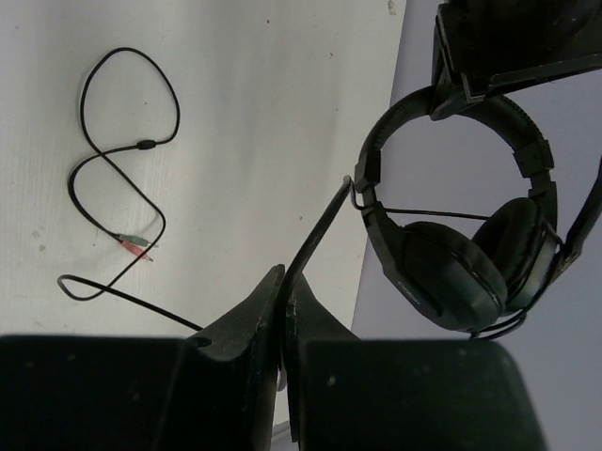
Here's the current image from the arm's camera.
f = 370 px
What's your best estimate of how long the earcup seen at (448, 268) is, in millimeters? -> 86 mm
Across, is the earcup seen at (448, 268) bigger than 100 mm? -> No
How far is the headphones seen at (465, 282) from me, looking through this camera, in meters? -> 0.242 m
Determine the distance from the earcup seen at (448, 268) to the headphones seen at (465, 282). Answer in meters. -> 0.014 m
